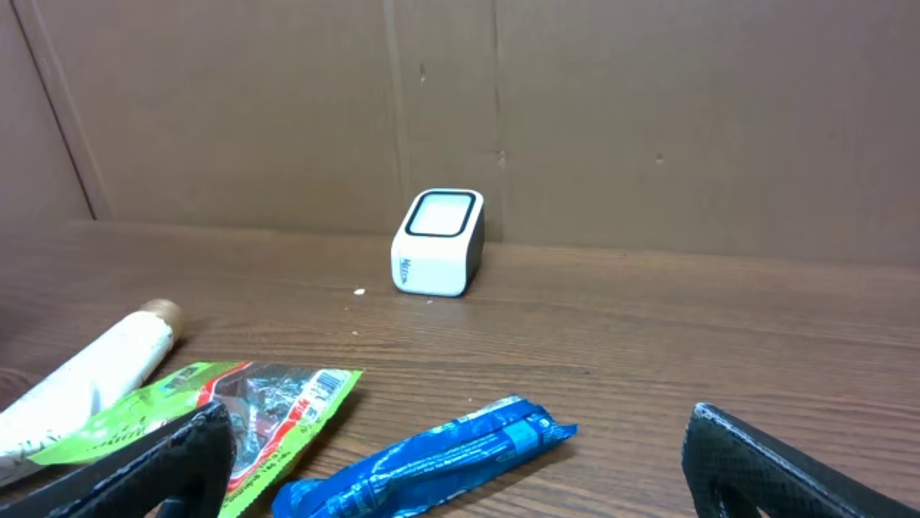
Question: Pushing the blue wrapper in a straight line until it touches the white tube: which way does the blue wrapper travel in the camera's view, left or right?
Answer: left

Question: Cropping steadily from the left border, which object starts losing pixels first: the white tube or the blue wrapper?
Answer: the white tube

